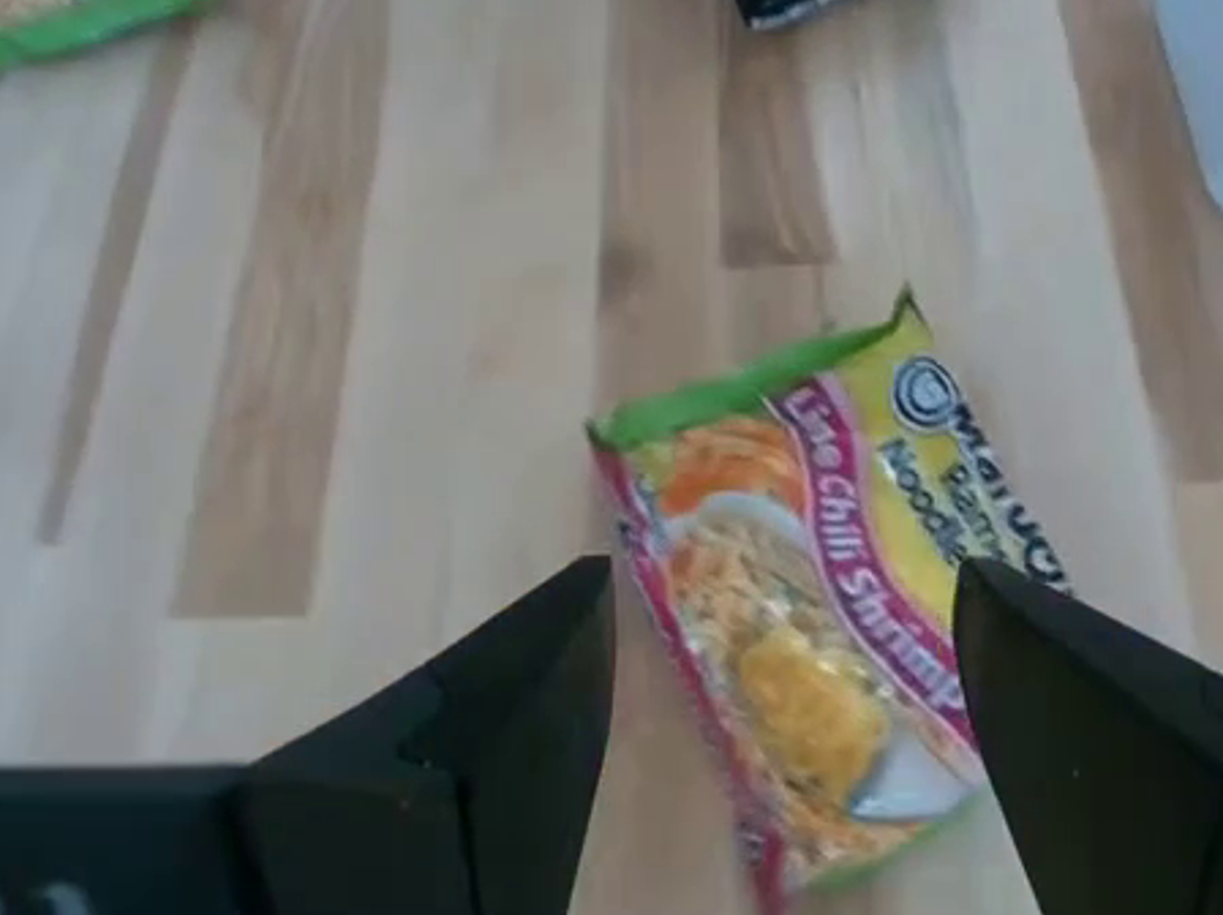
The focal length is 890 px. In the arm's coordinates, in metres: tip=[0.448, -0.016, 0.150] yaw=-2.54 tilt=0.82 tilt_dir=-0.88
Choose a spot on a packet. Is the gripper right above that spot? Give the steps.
Packet: at (821, 605)
Where the gripper would land: (798, 731)
Gap right in the picture ≈ 0.007 m
Gap up in the picture ≈ 0.031 m
Picture right, in the arm's axes = (cos(yaw), sin(yaw)) = (cos(-2.54), sin(-2.54)) = (-0.824, -0.566)
Picture up, in the arm's axes = (-sin(yaw), cos(yaw)) = (0.566, -0.824)
Move = gap right × picture right + gap up × picture up = 0.007 × (-0.824, -0.566) + 0.031 × (0.566, -0.824) = (0.012, -0.030) m
Target = tip + move = (0.448, -0.016) + (0.012, -0.030) = (0.460, -0.046) m
Distance to move = √(0.012² + (-0.030)²) = 0.032 m
Lined up (within 0.02 m)? 0.032 ≥ 0.02, so no
